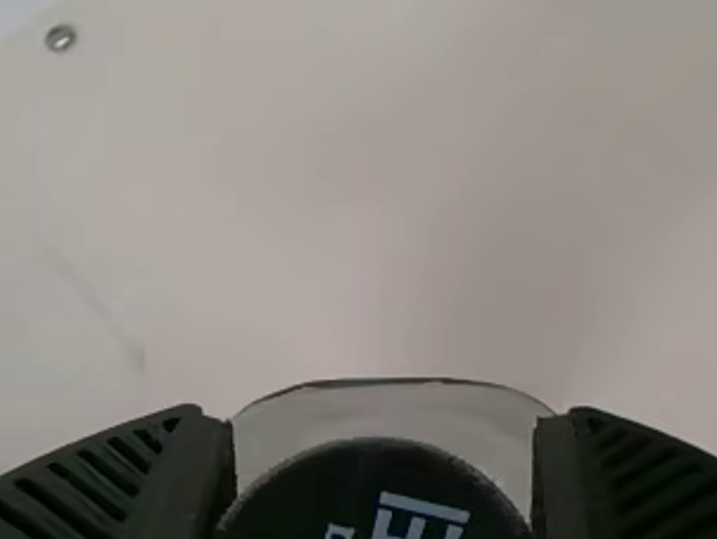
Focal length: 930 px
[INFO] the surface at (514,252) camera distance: 38.3 cm
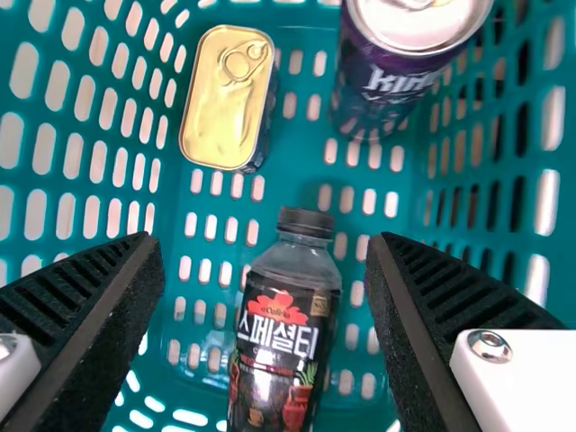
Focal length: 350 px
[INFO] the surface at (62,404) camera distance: 6.3 cm
